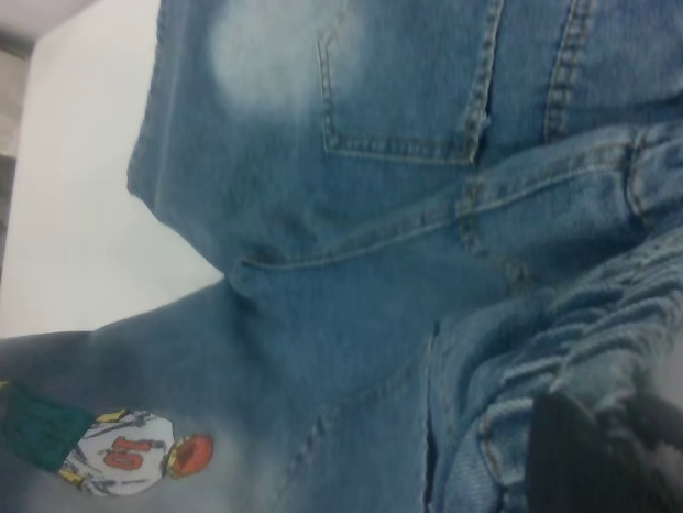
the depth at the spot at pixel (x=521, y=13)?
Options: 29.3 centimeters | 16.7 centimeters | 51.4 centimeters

29.3 centimeters

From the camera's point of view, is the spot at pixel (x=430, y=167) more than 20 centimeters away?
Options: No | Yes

Yes

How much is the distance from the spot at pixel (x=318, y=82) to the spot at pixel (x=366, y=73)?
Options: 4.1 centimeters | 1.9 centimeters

4.1 centimeters

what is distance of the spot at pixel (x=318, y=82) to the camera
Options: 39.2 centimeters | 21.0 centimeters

39.2 centimeters

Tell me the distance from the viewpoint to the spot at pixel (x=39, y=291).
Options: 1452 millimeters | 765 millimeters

765 millimeters

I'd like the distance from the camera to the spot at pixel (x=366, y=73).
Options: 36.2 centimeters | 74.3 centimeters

36.2 centimeters

